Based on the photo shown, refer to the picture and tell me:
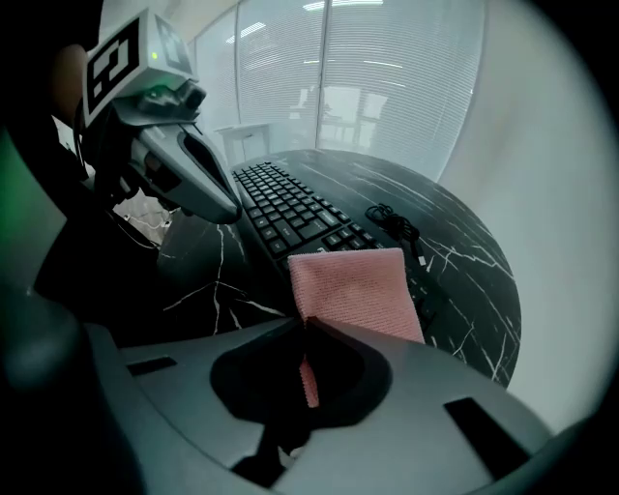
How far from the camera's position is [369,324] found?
0.372 feet

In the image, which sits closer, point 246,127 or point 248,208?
point 248,208

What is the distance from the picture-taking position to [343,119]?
93.7 centimetres

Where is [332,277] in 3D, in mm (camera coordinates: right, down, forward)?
(21, 29, 129)

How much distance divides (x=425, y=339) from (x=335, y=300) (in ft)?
0.343

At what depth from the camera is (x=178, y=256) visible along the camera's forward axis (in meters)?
0.159

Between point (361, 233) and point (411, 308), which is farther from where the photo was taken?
point (361, 233)

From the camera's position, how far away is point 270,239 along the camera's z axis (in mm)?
164

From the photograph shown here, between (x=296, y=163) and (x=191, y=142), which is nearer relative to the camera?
(x=191, y=142)

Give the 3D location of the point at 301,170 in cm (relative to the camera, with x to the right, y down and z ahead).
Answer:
(-2.0, -19.6, 35.6)

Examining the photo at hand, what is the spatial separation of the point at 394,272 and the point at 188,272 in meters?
0.229

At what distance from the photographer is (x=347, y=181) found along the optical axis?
1.067 ft

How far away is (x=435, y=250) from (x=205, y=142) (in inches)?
13.23

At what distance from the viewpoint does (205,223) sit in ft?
0.667

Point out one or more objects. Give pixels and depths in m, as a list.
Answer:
- pink cloth (356, 288): 0.127 m

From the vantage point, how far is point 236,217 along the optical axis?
0.122 metres

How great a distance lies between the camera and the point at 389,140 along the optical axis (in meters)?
0.875

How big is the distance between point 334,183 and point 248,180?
0.606 ft
